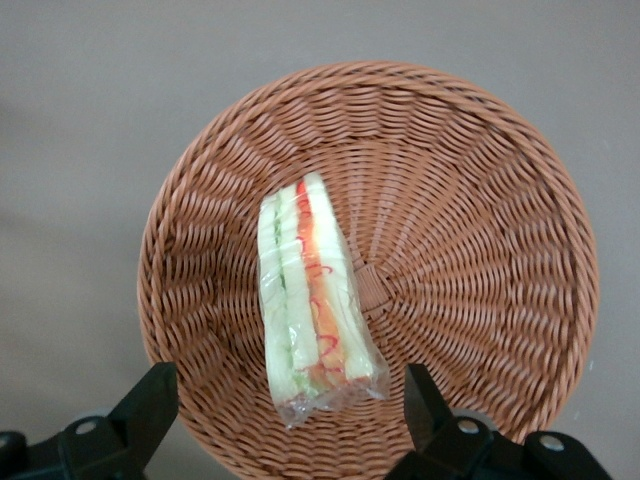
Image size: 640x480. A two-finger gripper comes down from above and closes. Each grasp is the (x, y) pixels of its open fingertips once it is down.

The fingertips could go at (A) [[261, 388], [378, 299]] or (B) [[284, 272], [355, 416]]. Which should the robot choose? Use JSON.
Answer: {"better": "A", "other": "slips"}

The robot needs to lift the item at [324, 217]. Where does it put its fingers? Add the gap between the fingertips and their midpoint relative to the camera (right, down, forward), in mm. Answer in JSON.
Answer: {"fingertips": [[239, 335], [386, 298]], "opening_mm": 82, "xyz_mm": [-5, 39, 208]}

